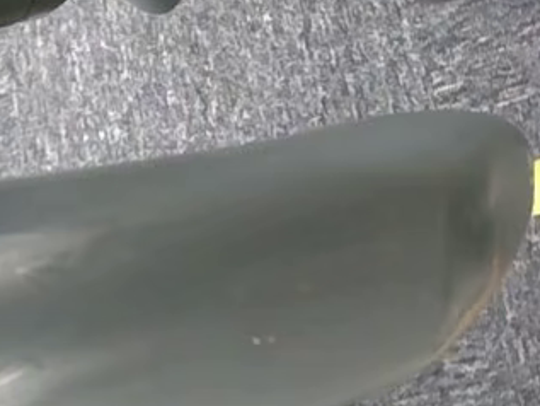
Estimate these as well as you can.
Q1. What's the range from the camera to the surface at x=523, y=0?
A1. That's 62.0 cm.

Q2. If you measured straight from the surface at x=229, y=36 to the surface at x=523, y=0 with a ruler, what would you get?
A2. They're about 28.5 cm apart.

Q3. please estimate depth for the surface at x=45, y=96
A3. The camera is 83.5 cm from the surface at x=45, y=96.

